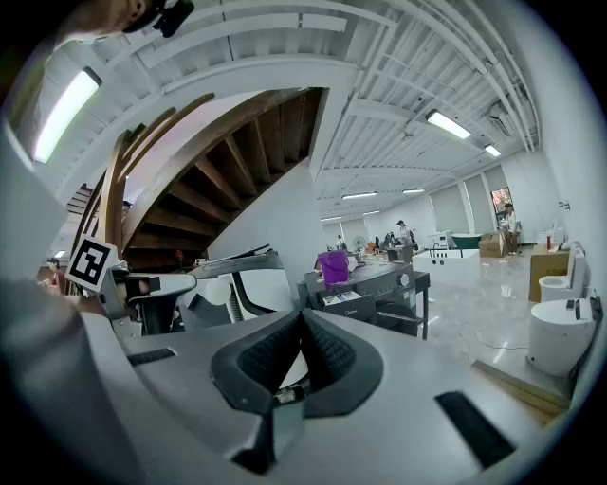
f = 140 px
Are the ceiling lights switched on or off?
The ceiling lights are switched on.
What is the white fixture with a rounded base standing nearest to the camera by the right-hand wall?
It is a toilet.
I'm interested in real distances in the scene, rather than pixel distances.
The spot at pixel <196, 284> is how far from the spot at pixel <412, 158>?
412 cm
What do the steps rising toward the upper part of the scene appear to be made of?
The steps appear to be made of wood.
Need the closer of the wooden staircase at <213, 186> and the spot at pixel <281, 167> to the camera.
The wooden staircase at <213, 186>
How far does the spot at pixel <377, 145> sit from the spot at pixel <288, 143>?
170 cm
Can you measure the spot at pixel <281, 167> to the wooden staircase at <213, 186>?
106 cm
